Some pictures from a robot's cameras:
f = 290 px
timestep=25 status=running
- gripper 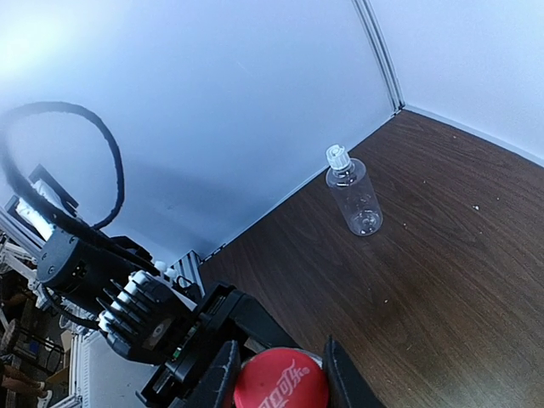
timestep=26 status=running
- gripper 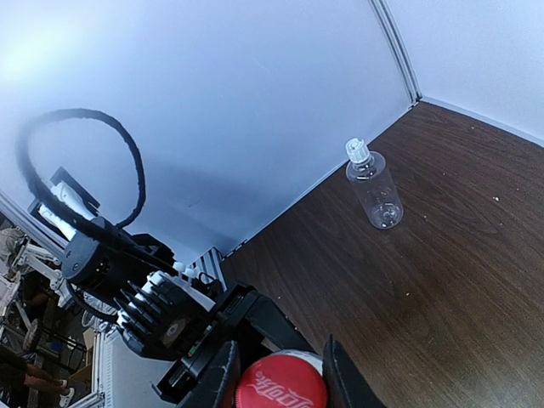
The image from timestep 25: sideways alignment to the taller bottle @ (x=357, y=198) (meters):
right by 0.128
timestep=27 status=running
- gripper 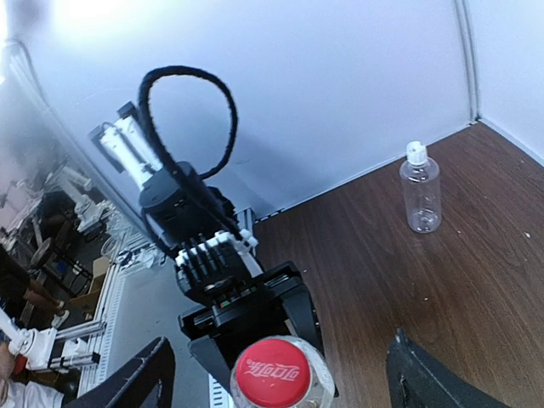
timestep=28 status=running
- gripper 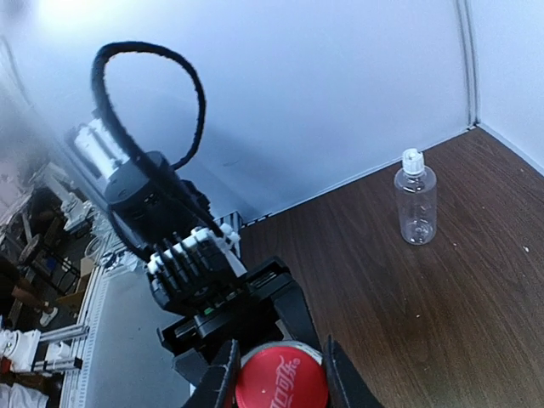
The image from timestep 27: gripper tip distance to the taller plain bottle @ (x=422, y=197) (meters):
0.433
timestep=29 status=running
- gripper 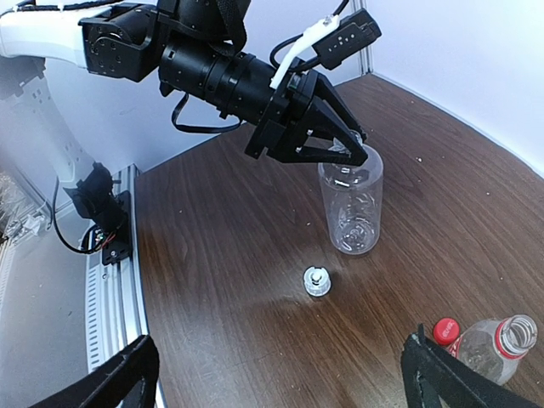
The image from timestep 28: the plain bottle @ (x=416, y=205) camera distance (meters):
0.419
